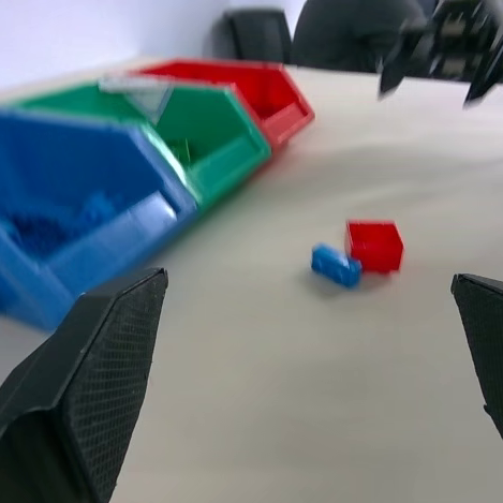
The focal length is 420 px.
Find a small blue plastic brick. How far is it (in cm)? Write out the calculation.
Location: (331, 263)
Edge pixels: (313, 254), (360, 277)
Apparent span = √((360 − 313)² + (277 − 254)²) = 52 px
True span ≈ 3.1 cm
Depth = focal length × true span ÷ apparent span = 420 × 3.1 ÷ 52 = 25.0 cm
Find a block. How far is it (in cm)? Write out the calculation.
Location: (372, 240)
Edge pixels: (345, 246), (403, 246)
Apparent span = 403 − 345 = 58 px
True span ≈ 3.4 cm
Depth = focal length × true span ÷ apparent span = 420 × 3.4 ÷ 58 = 24.6 cm
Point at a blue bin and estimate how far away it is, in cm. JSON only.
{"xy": [53, 204], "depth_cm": 30.8}
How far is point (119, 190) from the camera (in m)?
0.276
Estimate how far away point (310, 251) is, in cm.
27.9
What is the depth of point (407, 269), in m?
0.261
